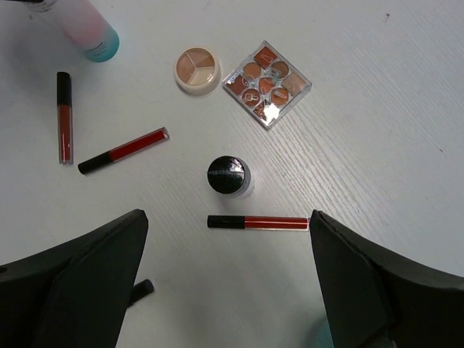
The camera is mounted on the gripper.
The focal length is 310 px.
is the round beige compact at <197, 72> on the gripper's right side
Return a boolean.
false
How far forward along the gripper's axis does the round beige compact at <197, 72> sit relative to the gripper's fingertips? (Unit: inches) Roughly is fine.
8 in
